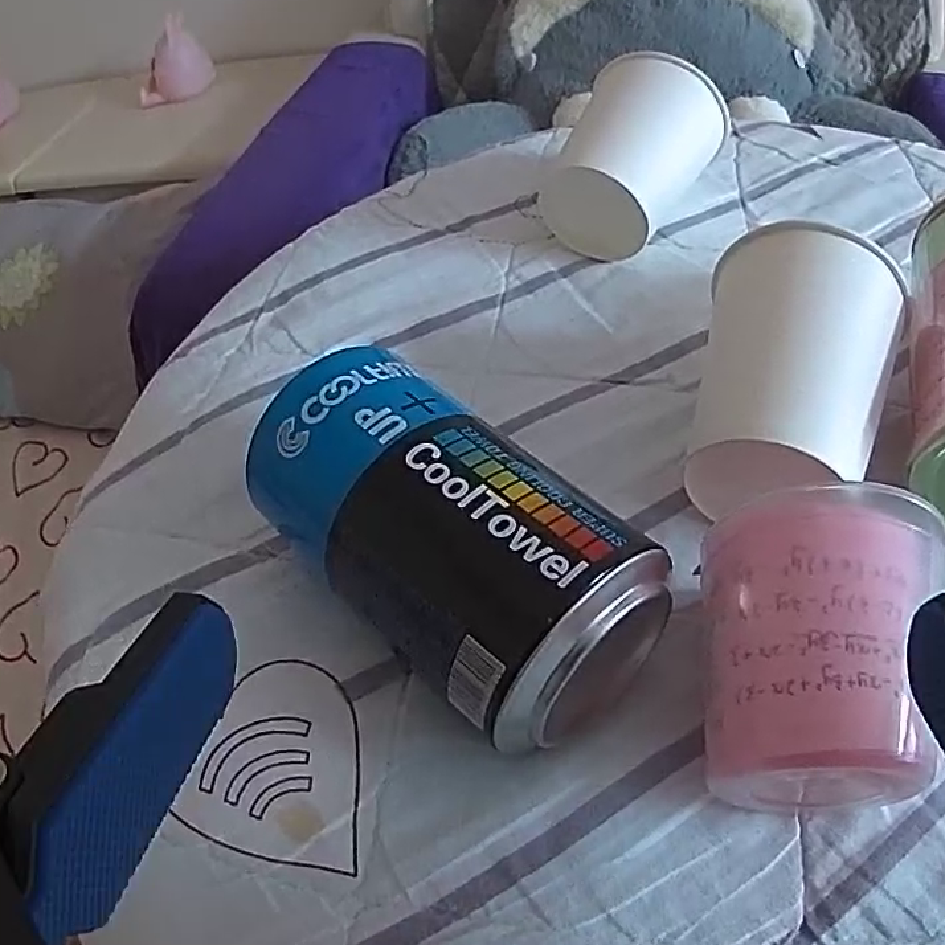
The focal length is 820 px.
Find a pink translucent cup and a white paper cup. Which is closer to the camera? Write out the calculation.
Pink translucent cup: pixel (815, 577), depth ≈ 17.9 cm
White paper cup: pixel (653, 123), depth ≈ 35.6 cm
Compare the depths: 17.9 < 35.6
Closer: pink translucent cup
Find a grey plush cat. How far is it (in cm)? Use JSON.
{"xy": [741, 15], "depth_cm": 87.2}
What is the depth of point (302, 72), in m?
1.201
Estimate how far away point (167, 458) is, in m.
0.278
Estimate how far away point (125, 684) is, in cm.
8.1
